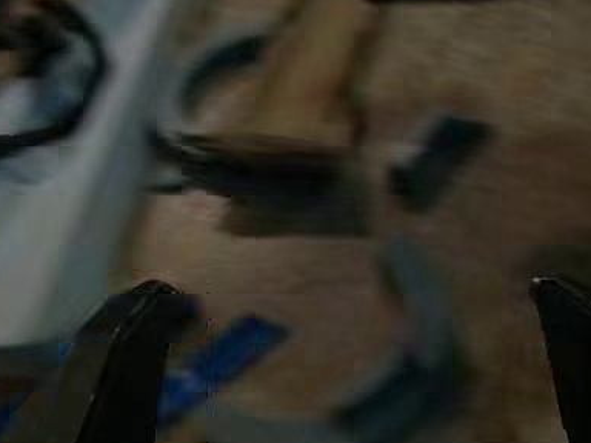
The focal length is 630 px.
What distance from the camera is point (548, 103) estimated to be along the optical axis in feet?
0.569

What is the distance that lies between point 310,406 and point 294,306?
2.6 cm

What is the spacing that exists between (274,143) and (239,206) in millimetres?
20

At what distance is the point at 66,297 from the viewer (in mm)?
158

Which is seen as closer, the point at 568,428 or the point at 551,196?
the point at 568,428

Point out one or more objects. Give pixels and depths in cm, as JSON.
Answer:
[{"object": "curved grey plastic scrap", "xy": [351, 389], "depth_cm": 12.5}]

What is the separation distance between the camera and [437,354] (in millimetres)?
132

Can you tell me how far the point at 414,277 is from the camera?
0.141 metres

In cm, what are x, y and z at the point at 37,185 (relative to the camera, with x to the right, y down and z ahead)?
(-7.0, -1.0, 16.9)

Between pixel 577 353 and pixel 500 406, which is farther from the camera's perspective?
pixel 500 406

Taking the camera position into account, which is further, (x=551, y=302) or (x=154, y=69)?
(x=154, y=69)

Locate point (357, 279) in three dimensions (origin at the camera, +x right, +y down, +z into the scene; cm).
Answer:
(1.5, 1.4, 14.9)

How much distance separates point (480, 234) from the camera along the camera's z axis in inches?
5.93

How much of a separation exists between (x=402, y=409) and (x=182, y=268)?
6.9 cm

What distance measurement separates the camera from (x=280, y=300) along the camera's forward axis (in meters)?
0.150

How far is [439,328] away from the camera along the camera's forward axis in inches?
5.30

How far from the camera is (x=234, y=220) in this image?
0.554 ft
